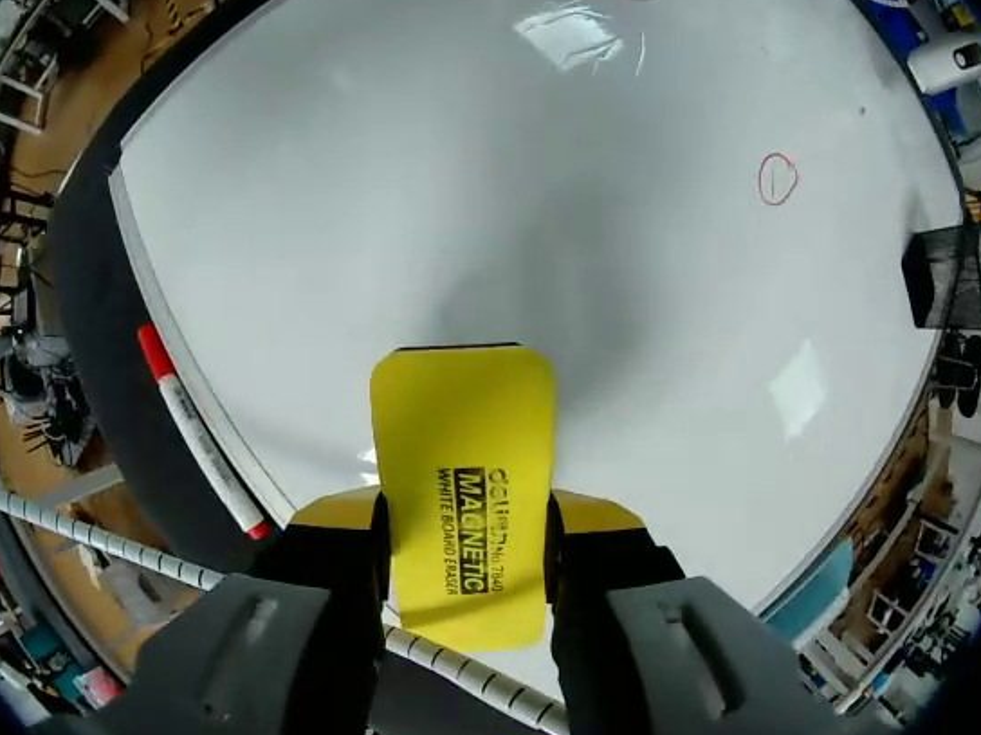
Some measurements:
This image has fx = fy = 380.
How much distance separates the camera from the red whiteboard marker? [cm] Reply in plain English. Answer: Its depth is about 16.9cm.
